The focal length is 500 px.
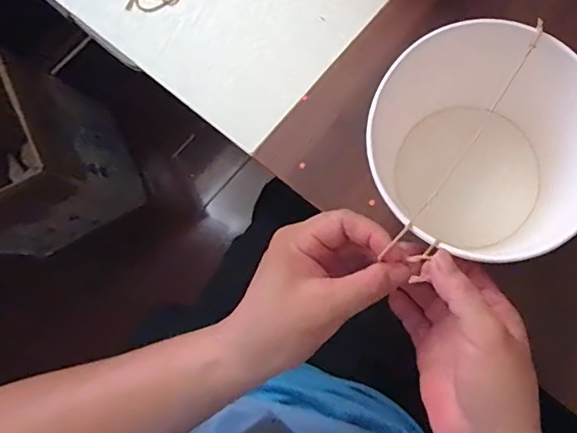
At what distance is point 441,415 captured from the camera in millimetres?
297

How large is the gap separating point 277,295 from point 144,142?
37.63 inches

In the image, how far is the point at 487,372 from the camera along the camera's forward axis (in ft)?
0.898

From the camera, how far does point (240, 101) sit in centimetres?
48.7

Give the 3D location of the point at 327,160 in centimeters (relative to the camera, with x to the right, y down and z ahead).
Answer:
(3.9, -5.3, 46.7)

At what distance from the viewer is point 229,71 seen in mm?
497

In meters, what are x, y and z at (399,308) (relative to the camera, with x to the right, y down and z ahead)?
(0.082, 0.065, 0.366)

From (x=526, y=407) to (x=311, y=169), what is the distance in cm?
26.9

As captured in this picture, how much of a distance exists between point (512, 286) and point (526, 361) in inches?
6.67

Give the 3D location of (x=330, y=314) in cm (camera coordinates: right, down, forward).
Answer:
(2.8, 5.5, 30.8)

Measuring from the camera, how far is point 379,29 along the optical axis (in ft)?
1.558

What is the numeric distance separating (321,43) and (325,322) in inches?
11.36

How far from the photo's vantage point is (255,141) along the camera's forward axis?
1.570ft

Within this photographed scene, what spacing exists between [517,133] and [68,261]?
132.0 cm

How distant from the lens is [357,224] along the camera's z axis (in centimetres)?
31.5

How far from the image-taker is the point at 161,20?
51.8 centimetres

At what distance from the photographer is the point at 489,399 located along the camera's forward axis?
27.3 centimetres
